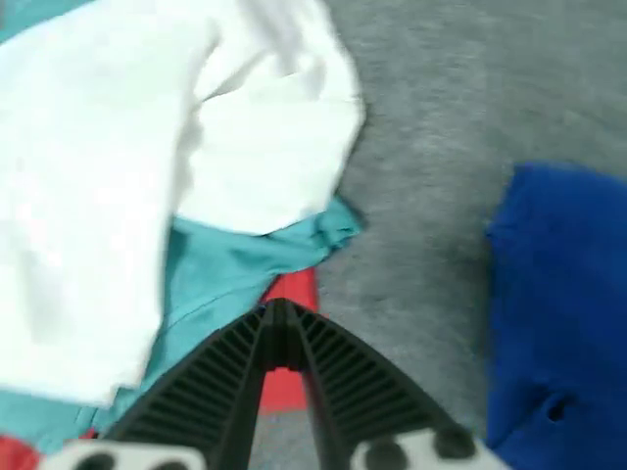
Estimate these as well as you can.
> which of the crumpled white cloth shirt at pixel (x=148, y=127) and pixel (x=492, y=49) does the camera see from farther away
My answer is pixel (x=492, y=49).
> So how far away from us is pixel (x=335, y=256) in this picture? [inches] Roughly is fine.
It's about 10 in away.
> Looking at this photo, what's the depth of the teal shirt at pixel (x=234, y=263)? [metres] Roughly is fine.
0.25 m.
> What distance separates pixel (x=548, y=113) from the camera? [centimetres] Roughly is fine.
Depth: 27 cm.
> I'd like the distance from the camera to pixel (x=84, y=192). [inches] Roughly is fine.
The camera is 10 in from pixel (x=84, y=192).
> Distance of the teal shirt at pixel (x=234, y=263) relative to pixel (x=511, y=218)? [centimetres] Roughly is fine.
~16 cm
